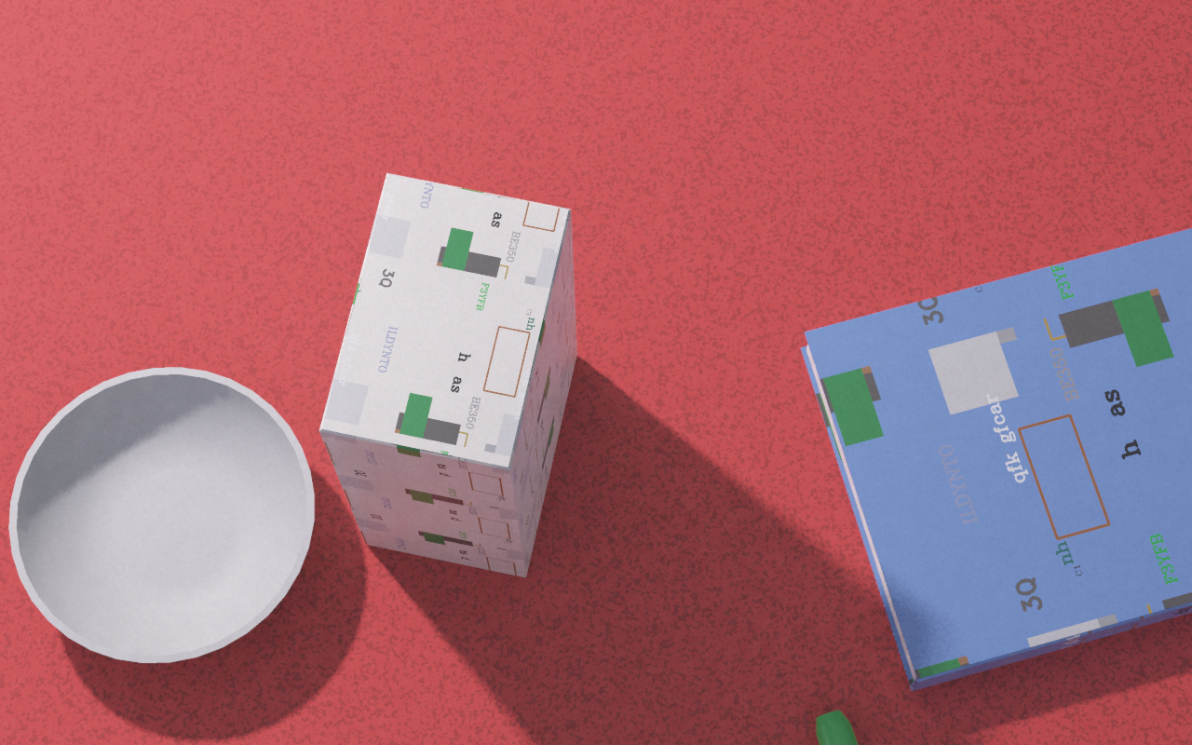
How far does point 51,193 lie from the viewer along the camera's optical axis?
39.01 inches

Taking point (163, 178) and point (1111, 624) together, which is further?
point (163, 178)

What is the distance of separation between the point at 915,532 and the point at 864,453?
37 mm

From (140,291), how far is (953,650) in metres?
0.366

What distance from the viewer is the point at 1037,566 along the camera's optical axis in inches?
36.08

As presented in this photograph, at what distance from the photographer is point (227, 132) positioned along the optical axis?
0.999m

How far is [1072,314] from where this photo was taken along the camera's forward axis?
94.9 centimetres

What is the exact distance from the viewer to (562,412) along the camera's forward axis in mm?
953

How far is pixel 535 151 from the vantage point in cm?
99.6

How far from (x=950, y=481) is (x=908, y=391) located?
0.041 m

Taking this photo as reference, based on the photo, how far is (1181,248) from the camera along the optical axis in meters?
0.958

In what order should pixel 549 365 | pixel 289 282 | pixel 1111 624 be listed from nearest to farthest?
pixel 549 365 < pixel 1111 624 < pixel 289 282

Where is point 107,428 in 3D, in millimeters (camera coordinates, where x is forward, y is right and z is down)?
(944, -198, 23)

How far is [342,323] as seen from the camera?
3.188 ft

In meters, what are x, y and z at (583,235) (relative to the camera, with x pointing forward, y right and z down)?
(0.984, -0.005, -0.058)

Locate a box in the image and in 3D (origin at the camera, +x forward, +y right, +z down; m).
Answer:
(454, 373), at (0.796, -0.048, 0.000)

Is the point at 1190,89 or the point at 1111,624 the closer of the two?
the point at 1111,624

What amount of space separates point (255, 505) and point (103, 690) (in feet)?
0.309
